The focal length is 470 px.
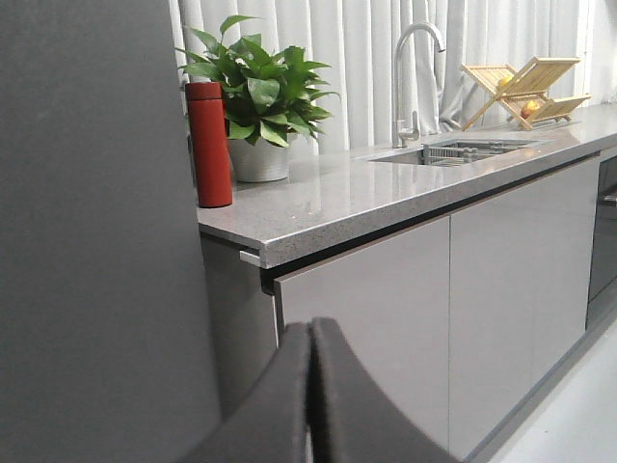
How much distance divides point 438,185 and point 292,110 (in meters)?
0.380

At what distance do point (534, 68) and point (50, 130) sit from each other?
2060 millimetres

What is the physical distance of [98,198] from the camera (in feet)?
1.623

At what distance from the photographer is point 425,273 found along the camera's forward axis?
0.979m

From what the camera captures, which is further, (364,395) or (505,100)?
(505,100)

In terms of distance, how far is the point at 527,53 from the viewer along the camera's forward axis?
105.27 inches

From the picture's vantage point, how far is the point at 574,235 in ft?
5.263

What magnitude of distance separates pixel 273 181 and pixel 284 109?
182 millimetres

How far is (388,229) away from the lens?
0.912 metres

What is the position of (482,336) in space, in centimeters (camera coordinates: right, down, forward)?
(44.8, 29.3, 120.9)

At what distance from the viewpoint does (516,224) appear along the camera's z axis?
1266 mm

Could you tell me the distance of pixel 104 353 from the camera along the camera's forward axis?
0.512 m

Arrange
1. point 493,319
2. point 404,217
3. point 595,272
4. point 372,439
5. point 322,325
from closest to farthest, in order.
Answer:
point 372,439, point 322,325, point 404,217, point 493,319, point 595,272

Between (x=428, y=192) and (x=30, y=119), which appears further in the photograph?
(x=428, y=192)

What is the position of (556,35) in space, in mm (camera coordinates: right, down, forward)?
(1512, -1114, 2883)

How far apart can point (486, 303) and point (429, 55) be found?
1279 millimetres

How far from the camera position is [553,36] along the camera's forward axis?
2.851 meters

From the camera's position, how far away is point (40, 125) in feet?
1.456

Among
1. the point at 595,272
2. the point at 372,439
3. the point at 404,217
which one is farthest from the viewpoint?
the point at 595,272

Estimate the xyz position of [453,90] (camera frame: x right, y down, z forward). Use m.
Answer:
(0.704, -0.618, 2.268)

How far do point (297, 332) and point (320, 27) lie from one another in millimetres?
1673

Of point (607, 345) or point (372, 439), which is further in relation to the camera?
point (607, 345)
